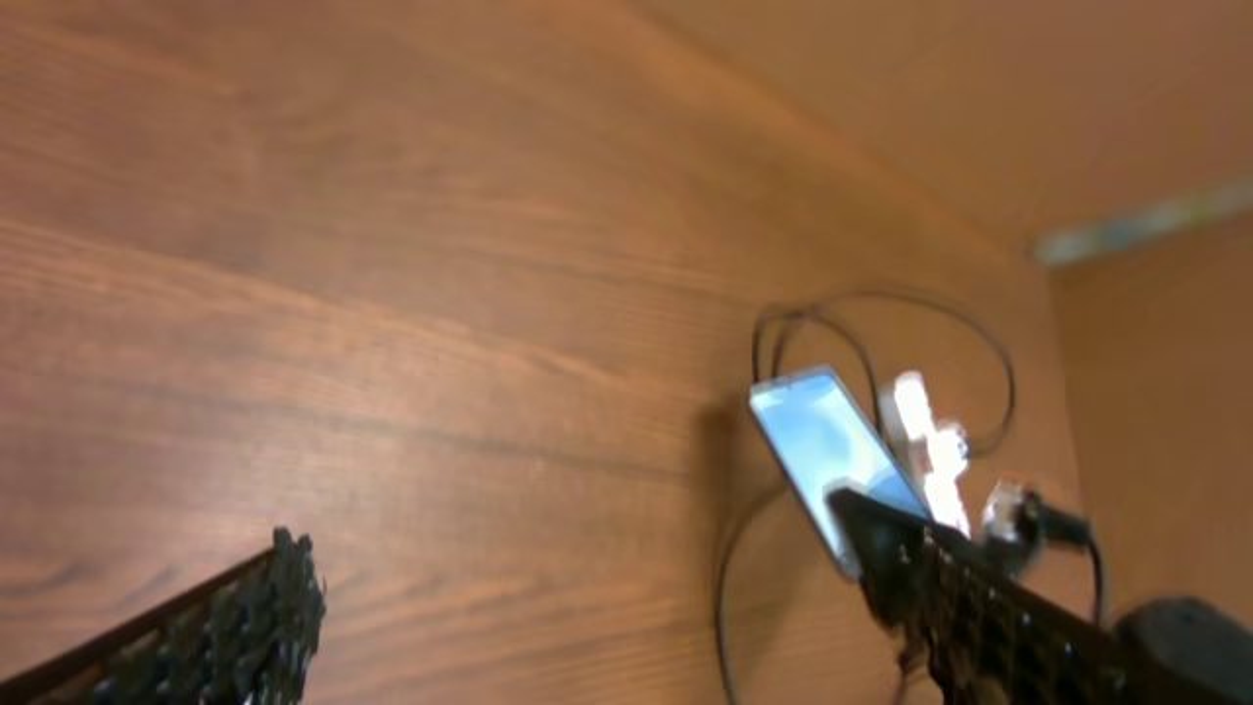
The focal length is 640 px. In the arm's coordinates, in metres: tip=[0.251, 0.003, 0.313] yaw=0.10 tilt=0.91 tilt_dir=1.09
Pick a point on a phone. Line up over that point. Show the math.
Phone: at (829, 449)
Spot straight below the gripper: (288, 535)
Offset right in the picture ≈ 0.344 m
Offset up in the picture ≈ 0.066 m
Picture right, in the arm's axes = (cos(yaw), sin(yaw)) = (cos(0.10), sin(0.10)) = (0.995, 0.100)
Picture up, in the arm's axes = (-sin(yaw), cos(yaw)) = (-0.100, 0.995)
Move = offset right * picture right + offset up * picture up = 0.344 * (0.995, 0.100) + 0.066 * (-0.100, 0.995) = (0.336, 0.100) m
Target = tip + move = (0.251, 0.003) + (0.336, 0.100) = (0.587, 0.103) m
Distance to move = sqrt(0.336^2 + 0.100^2) = 0.351 m
Lined up to begin with (within 0.02 m)? 0.351 >= 0.02, so no
